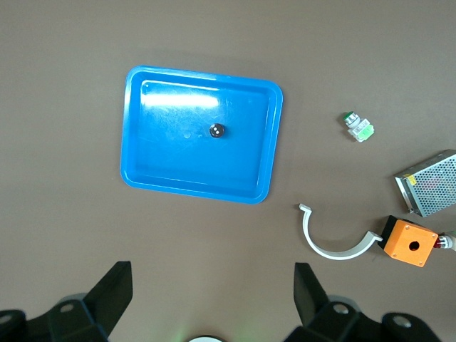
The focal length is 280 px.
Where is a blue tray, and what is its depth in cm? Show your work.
Position in the image: (172, 153)
Opposite edges: (123, 124), (275, 144)
Apparent size = √((275 − 123)² + (144 − 124)²) = 153 px
Actual size ≈ 33.5 cm
Depth = focal length × actual size ÷ apparent size = 280 × 33.5 ÷ 153 = 61.3 cm
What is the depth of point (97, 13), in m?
0.59
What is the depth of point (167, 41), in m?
0.59
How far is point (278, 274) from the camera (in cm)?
66.6
